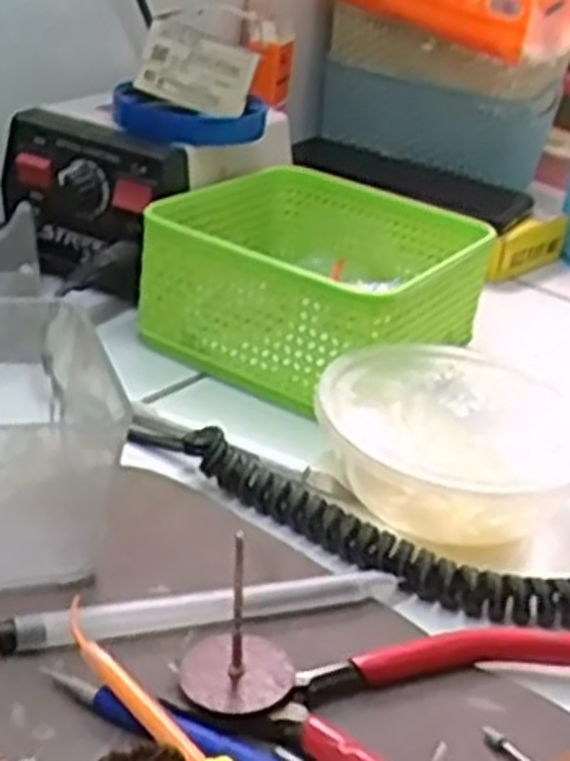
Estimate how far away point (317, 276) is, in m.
0.479
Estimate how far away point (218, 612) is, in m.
0.320
